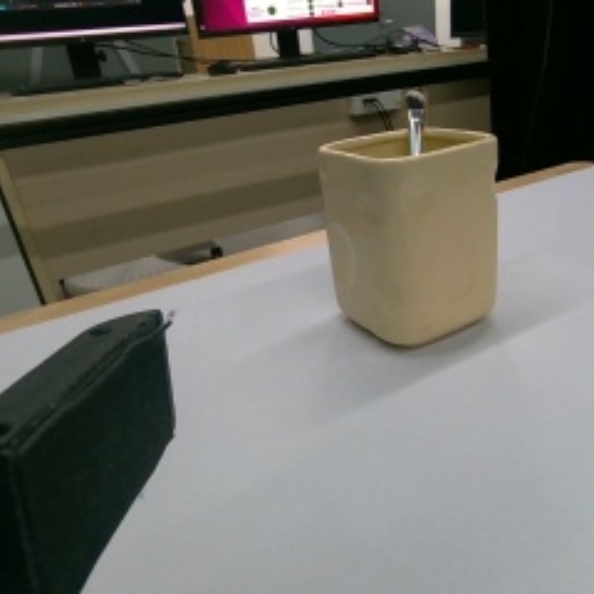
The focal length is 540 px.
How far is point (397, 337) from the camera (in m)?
0.302
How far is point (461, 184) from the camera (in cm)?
28.0
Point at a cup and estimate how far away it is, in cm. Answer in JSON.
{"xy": [412, 233], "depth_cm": 27.5}
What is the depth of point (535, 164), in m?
1.594
